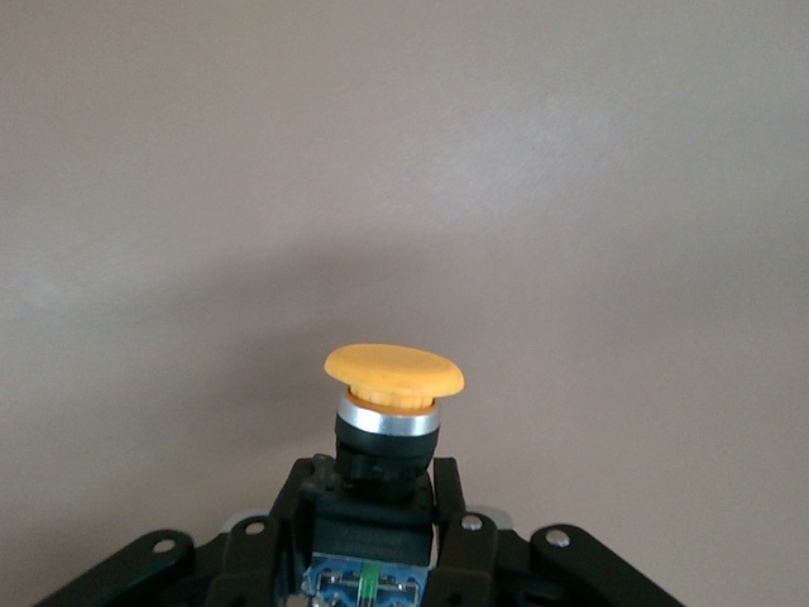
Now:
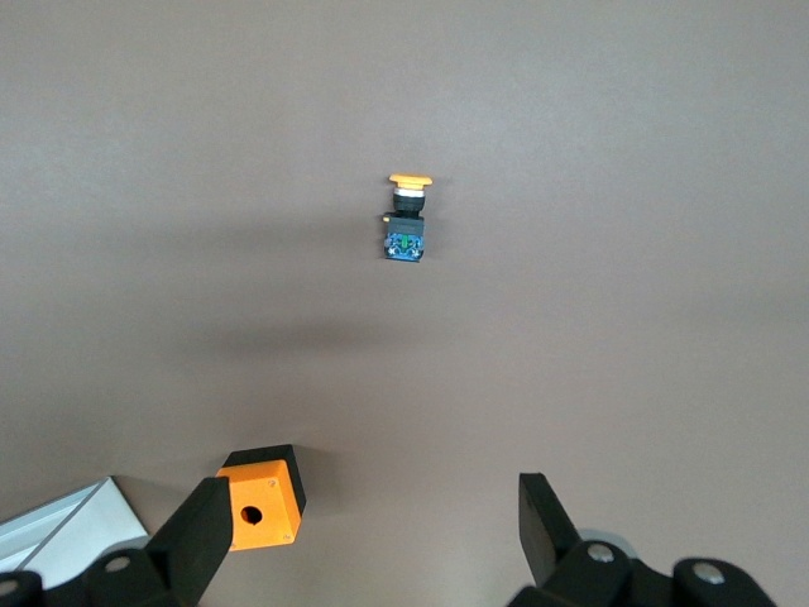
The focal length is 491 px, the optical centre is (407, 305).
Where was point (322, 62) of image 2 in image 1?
[292, 167]
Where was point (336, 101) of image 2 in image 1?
[320, 212]
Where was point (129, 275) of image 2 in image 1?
[95, 483]
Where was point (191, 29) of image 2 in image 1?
[116, 163]
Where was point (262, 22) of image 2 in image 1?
[204, 134]
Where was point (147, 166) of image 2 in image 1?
[92, 343]
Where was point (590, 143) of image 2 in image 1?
[661, 194]
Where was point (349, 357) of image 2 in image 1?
hidden
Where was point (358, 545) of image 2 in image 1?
out of view
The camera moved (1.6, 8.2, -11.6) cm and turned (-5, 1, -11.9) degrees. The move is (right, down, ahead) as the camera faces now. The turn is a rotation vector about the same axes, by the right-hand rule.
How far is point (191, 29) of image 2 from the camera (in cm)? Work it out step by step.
Same point in image 1: (116, 163)
Lens distortion: small
With the camera's turn undone = (116, 163) rotated by (5, -1, 11.9) degrees = (136, 52)
Shift in x = 136 - 191 = -55 px
Pixels from centre = 136 - 407 = -271 px
Depth = (focal length * move right - pixels from centre * move ahead) / shift = (491 * 1.6 - (-271) * (-11.6)) / (-55) = (785.6 - 3143.6) / (-55) = -2358 / (-55) = 42.9 cm
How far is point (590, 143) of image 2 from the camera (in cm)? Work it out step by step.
Same point in image 1: (661, 194)
Lens distortion: small
With the camera's turn undone = (661, 194) rotated by (5, -1, 11.9) degrees = (677, 205)
Shift in x = 677 - 590 = 87 px
Pixels from centre = 677 - 407 = 270 px
Depth = (focal length * move right - pixels from centre * move ahead) / shift = (491 * 1.6 - 270 * (-11.6)) / 87 = (785.6 - (-3132)) / 87 = 3917.6 / 87 = 45.0 cm
